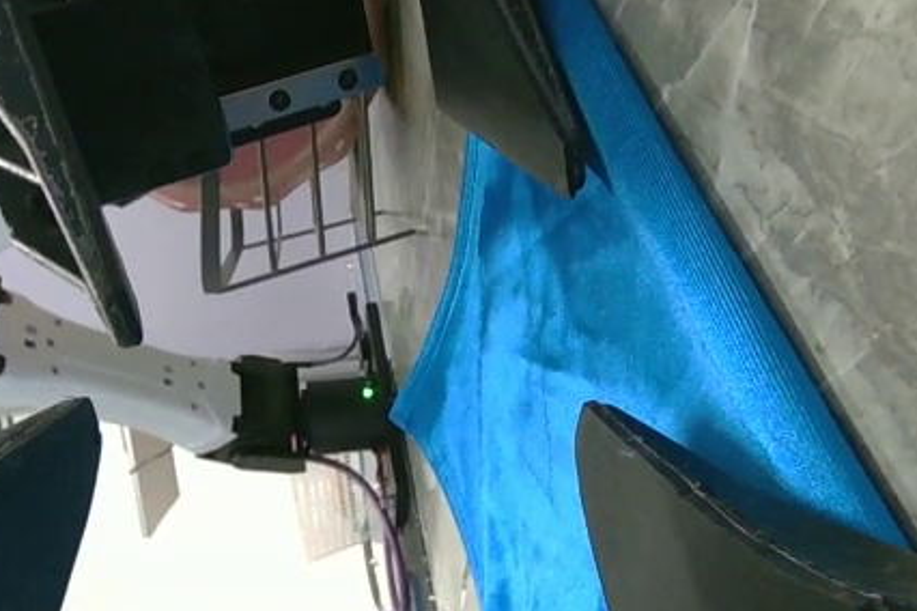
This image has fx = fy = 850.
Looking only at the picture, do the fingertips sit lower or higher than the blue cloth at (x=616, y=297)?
Lower.

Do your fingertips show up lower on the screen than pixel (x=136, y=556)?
No.

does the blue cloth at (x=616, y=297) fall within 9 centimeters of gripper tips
Yes.

